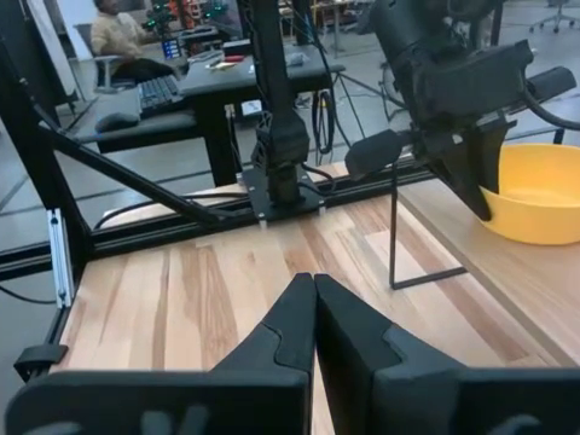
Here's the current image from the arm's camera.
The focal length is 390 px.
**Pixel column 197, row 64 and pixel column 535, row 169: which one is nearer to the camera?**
pixel column 535, row 169

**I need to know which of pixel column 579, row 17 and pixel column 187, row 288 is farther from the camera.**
pixel column 579, row 17

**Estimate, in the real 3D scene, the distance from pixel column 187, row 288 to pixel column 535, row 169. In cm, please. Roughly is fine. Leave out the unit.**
45

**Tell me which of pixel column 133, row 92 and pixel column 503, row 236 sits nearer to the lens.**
pixel column 503, row 236

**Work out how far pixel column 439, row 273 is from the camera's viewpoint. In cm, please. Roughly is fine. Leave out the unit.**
53

